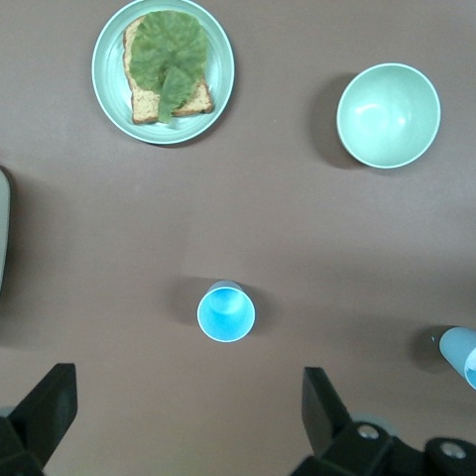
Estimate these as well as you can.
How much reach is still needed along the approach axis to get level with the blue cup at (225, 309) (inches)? 16.9 in
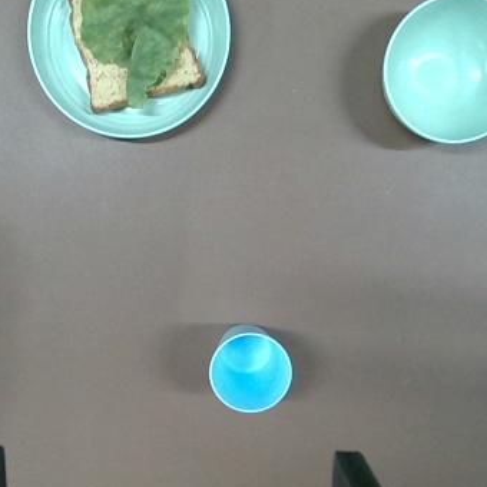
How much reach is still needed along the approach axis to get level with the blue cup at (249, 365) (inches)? 16.6 in
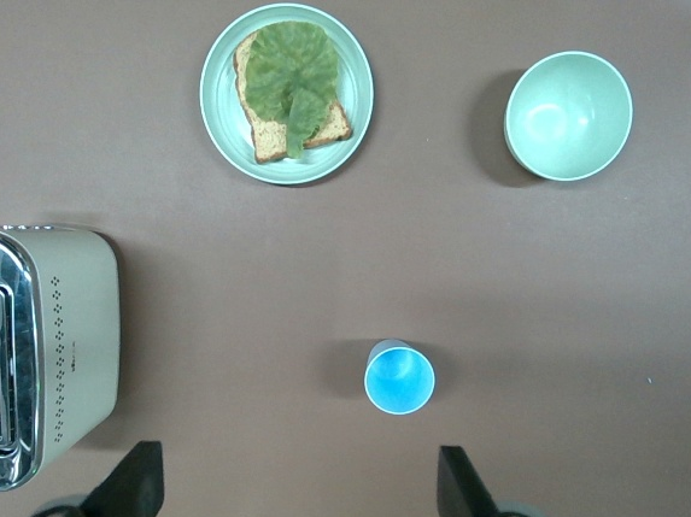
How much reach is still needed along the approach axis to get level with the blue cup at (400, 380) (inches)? 16.2 in
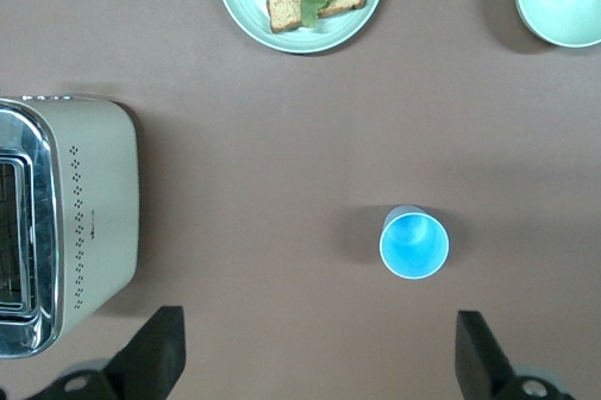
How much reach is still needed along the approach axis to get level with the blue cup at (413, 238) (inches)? 16.8 in
